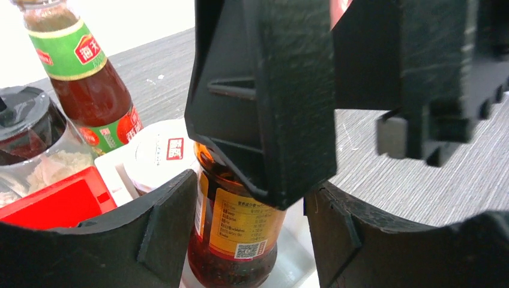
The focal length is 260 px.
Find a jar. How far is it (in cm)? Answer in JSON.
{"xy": [232, 249], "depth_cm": 13.4}
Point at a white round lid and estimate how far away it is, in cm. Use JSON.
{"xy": [159, 156], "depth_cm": 17.6}
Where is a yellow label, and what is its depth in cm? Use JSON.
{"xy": [246, 221], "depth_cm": 12.2}
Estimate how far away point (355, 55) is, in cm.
12.0
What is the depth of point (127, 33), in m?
0.448
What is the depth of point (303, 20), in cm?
4.7
